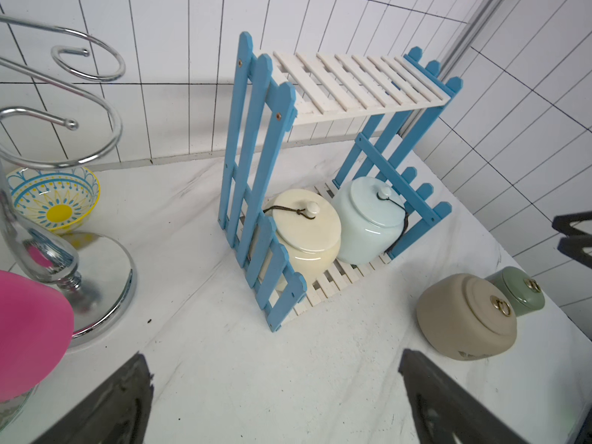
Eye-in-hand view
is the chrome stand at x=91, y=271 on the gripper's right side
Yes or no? No
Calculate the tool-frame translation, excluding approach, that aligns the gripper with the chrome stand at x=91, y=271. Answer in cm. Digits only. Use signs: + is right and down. [-24.1, 12.5]
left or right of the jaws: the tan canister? right
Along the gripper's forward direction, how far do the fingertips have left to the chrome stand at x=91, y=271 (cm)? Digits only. 21.1
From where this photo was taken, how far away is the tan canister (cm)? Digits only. 37.4
